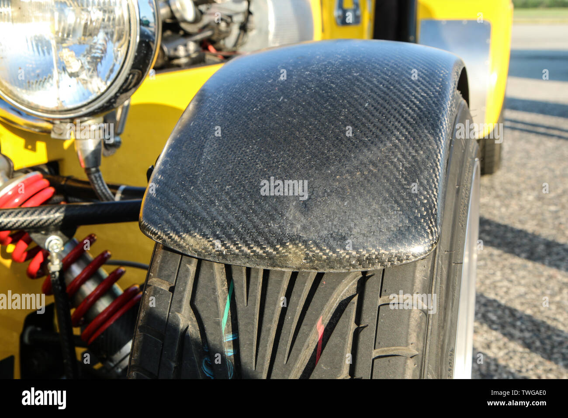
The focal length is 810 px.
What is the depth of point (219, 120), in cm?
58.1
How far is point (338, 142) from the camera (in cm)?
54.6
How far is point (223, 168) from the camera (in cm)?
54.9
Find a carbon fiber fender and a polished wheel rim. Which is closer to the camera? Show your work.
Carbon fiber fender: pixel (310, 158), depth ≈ 53.9 cm
Polished wheel rim: pixel (469, 284), depth ≈ 74.7 cm
Depths: 53.9 < 74.7
Answer: carbon fiber fender
